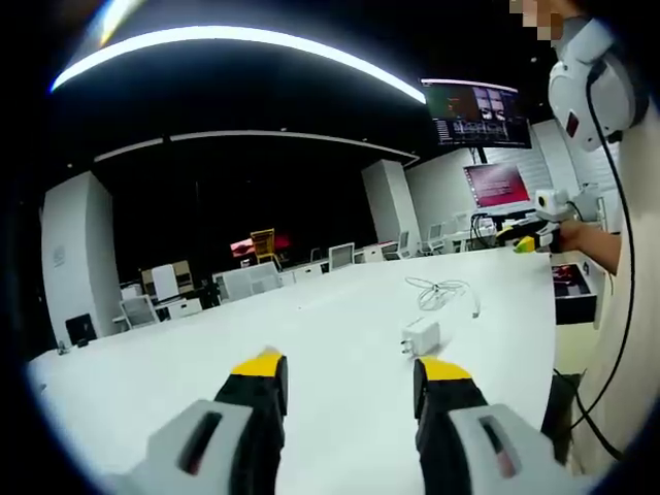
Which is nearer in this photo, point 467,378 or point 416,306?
point 467,378

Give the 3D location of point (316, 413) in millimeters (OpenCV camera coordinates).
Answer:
(-30, 159, 175)

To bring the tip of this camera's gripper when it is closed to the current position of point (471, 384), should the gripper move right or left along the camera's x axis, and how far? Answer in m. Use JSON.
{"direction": "right", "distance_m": 0.058}

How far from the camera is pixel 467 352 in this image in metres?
0.208

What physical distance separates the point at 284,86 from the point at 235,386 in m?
2.824

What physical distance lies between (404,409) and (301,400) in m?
0.114

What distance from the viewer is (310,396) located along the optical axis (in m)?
0.205

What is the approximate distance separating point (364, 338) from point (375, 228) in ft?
14.519

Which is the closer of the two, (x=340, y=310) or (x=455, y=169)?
(x=340, y=310)

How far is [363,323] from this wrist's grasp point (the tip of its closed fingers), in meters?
0.296

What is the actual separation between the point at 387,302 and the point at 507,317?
295mm

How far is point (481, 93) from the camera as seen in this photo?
0.670m

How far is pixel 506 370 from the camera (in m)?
0.146

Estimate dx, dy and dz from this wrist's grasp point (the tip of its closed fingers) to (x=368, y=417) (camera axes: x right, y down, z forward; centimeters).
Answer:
(2.3, 9.7, 3.2)

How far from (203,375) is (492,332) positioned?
448 mm

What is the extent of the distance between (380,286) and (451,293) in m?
0.280

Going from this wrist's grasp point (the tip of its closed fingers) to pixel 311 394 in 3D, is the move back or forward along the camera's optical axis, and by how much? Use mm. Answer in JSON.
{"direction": "forward", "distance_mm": 85}

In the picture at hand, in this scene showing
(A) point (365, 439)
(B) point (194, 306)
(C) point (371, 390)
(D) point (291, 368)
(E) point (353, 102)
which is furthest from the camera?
(E) point (353, 102)

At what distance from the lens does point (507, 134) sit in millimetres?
730

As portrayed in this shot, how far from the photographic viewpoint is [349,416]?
163 millimetres

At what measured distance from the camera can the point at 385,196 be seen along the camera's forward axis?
4.258 m

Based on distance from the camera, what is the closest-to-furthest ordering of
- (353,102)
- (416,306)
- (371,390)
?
(371,390), (416,306), (353,102)

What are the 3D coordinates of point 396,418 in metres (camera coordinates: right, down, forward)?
(0.044, 0.142, 0.146)

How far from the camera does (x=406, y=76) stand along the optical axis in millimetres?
1894

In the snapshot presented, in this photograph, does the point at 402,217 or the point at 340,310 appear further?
the point at 402,217

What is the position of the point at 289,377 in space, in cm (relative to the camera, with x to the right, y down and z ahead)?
(-7.7, 16.7, 25.3)

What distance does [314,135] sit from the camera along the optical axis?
2797mm
